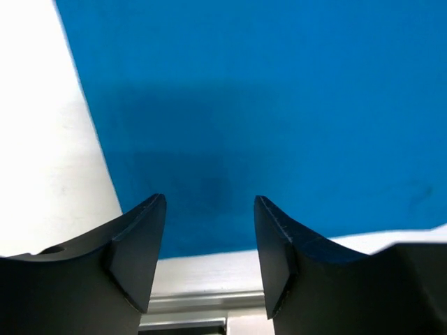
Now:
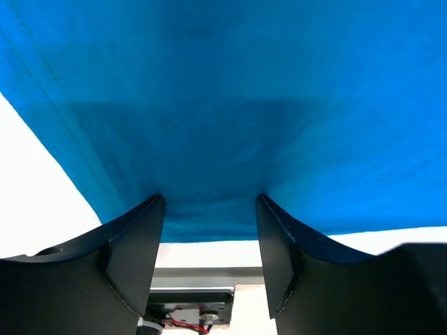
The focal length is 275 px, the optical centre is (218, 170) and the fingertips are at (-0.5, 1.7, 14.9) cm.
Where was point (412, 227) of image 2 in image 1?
[352, 233]
